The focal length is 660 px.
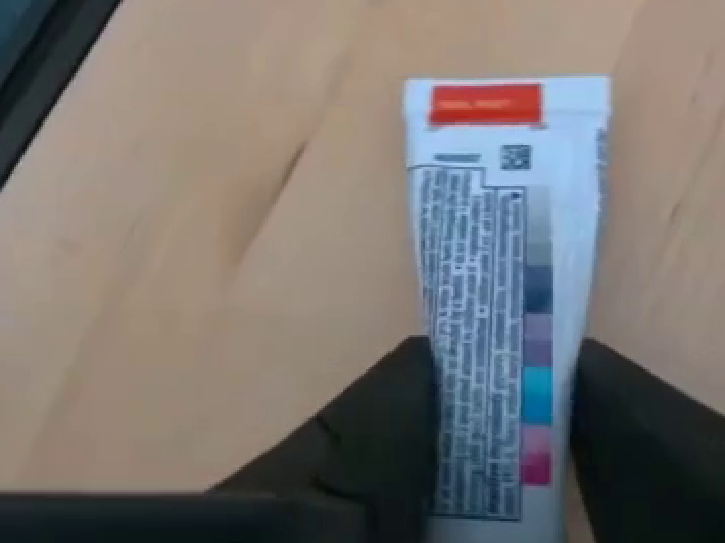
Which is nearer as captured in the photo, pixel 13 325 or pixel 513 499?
pixel 513 499

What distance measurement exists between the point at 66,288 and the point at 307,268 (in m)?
0.044

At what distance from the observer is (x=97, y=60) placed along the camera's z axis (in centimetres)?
13.2

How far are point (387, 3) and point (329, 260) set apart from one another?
0.048m

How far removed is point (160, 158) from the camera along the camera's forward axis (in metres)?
0.124

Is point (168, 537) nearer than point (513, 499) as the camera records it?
Yes

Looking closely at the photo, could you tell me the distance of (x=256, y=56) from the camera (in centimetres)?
12.4

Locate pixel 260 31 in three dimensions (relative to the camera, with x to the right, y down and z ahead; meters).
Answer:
(-0.019, -0.045, 0.125)

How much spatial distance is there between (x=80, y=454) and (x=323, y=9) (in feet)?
0.289

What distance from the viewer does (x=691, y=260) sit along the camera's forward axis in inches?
3.86

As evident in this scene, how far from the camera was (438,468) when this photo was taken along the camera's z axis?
8.7 centimetres

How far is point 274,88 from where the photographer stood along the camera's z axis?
0.399ft

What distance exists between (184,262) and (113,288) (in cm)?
1.4

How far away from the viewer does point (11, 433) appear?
0.399 ft

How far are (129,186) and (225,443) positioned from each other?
4.9cm

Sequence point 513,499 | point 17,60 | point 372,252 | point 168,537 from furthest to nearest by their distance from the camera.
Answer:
point 17,60
point 372,252
point 513,499
point 168,537

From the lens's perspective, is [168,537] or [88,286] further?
[88,286]

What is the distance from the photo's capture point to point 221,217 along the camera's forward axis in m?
0.119

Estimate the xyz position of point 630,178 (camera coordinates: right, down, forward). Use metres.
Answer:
(0.044, -0.015, 0.103)

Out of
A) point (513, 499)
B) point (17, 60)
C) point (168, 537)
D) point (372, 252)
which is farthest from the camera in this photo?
point (17, 60)

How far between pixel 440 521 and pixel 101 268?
75 millimetres

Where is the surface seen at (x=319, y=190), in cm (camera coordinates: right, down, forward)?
(-0.7, -1.4, 11.6)

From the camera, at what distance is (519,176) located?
0.090 meters
